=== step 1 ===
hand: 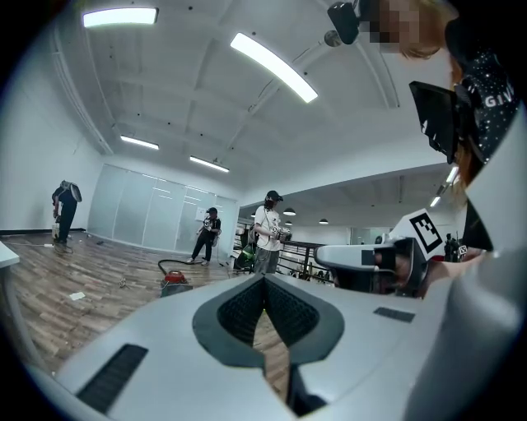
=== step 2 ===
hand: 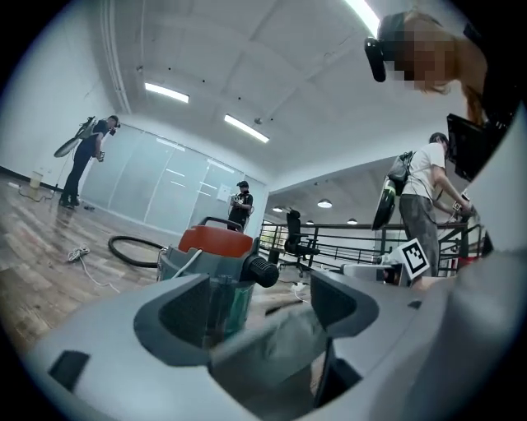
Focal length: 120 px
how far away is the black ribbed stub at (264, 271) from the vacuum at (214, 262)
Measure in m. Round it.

0.1 metres

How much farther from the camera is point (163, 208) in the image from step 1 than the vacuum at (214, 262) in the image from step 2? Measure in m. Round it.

3.4 metres

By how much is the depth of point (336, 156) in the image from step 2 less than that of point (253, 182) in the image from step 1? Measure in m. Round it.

2.3 metres

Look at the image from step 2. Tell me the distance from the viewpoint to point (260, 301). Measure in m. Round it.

0.8 metres

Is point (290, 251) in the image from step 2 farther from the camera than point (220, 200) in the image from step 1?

no

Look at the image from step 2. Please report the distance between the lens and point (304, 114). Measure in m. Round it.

2.9 metres

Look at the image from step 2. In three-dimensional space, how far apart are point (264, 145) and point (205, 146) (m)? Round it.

2.1 metres

